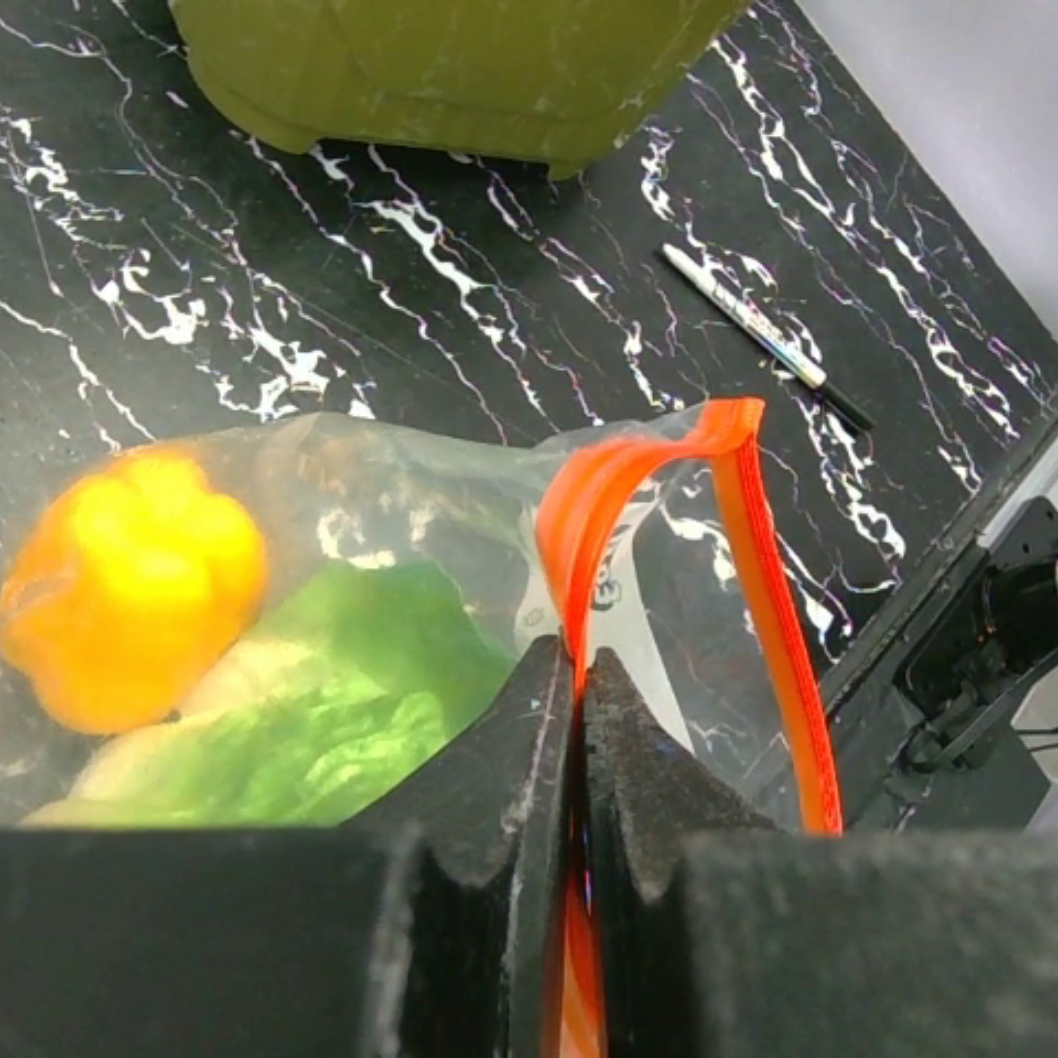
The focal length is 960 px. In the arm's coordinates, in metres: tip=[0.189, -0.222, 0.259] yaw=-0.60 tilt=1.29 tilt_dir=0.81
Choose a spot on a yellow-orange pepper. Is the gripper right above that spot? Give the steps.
Yellow-orange pepper: pixel (135, 583)
Going straight down, the gripper lands at: (261, 803)
Offset right in the picture ~ -0.059 m
Offset up in the picture ~ 0.049 m
Picture right, in the arm's axes = (cos(yaw), sin(yaw)) = (cos(-0.60), sin(-0.60)) = (0.825, -0.565)
Picture up, in the arm's axes = (-sin(yaw), cos(yaw)) = (0.565, 0.825)
Move = offset right * picture right + offset up * picture up = -0.059 * (0.825, -0.565) + 0.049 * (0.565, 0.825) = (-0.021, 0.074) m
Target = tip + move = (0.189, -0.222) + (-0.021, 0.074) = (0.168, -0.148) m
Length of the move = sqrt((-0.021)**2 + 0.074**2) = 0.077 m
Lined up (within 0.02 m)? 0.077 >= 0.02, so no
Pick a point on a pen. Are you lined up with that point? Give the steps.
Pen: pixel (739, 309)
Going straight down, the gripper lands at: (261, 803)
Offset right in the picture ~ 0.229 m
Offset up in the picture ~ 0.287 m
Picture right, in the arm's axes = (cos(yaw), sin(yaw)) = (cos(-0.60), sin(-0.60)) = (0.825, -0.565)
Picture up, in the arm's axes = (-sin(yaw), cos(yaw)) = (0.565, 0.825)
Move = offset right * picture right + offset up * picture up = 0.229 * (0.825, -0.565) + 0.287 * (0.565, 0.825) = (0.351, 0.107) m
Target = tip + move = (0.189, -0.222) + (0.351, 0.107) = (0.540, -0.115) m
Length of the move = sqrt(0.351**2 + 0.107**2) = 0.367 m
Lined up (within 0.02 m)? 0.367 >= 0.02, so no
